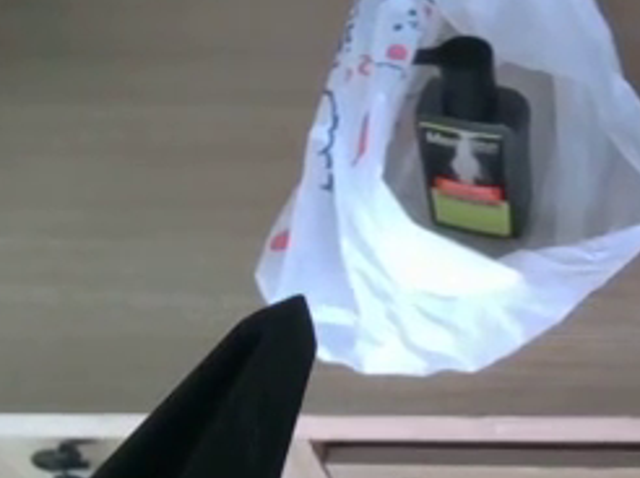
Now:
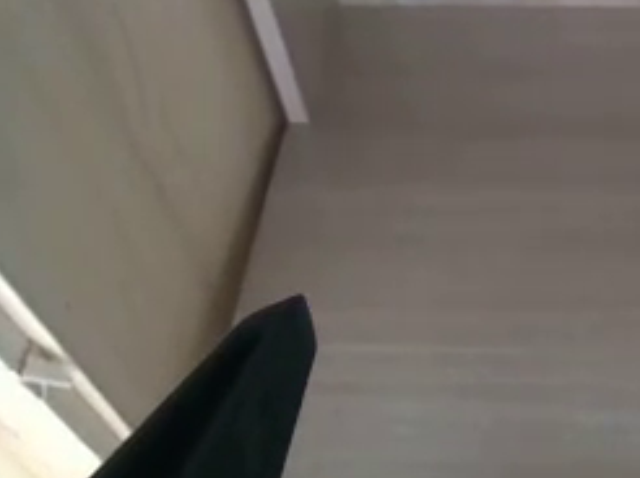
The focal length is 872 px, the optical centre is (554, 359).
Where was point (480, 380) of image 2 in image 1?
[57, 269]
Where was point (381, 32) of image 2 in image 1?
out of view
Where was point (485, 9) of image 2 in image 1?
out of view
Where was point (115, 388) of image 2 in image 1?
out of view
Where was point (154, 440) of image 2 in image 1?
on the gripper
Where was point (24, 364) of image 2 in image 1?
out of view
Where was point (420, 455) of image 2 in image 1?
out of view
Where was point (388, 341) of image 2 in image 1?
out of view
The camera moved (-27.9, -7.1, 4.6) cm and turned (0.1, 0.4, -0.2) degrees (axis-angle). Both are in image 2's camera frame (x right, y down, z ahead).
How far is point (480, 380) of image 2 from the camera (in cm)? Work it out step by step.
In image 1: (57, 269)
Lens distortion: small
With the camera's turn undone = (57, 269) rotated by (-0.1, -0.4, 0.2) degrees = (49, 268)
Shift in x = 49 − 480 = -431 px
Pixels from centre = 49 − 554 = -505 px
Depth = (focal length × move right − pixels from centre × move ahead) / shift = (872 × (-27.9) − (-505) × 4.6) / (-431) = (-24328.8 − (-2323)) / (-431) = -22005.8 / (-431) = 51.1 cm
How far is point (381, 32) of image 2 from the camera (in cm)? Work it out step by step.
In image 1: out of view, so can't triangulate
Depth by eye ≈ 69.0 cm
